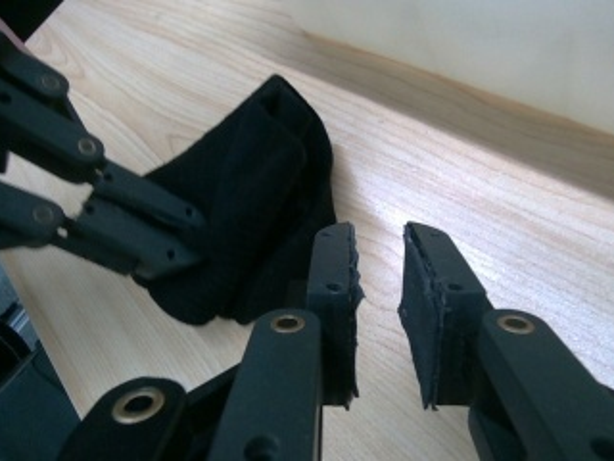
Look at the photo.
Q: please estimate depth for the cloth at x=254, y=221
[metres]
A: 0.150 m
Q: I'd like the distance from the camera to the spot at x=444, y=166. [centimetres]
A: 16.5 cm
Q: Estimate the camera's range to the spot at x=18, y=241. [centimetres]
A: 12.6 cm
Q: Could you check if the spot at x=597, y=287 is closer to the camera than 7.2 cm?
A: No
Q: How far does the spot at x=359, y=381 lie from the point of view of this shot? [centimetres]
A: 14.6 cm
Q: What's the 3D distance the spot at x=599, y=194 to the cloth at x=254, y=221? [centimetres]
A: 12.0 cm
